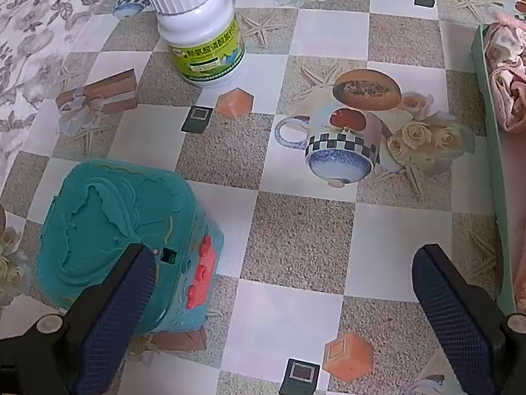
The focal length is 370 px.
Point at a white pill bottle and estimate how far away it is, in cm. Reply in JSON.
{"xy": [196, 19], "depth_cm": 23.5}
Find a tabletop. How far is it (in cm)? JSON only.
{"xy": [296, 236], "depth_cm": 23.4}
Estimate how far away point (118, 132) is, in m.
0.292
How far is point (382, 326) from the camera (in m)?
0.200
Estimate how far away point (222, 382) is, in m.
0.193
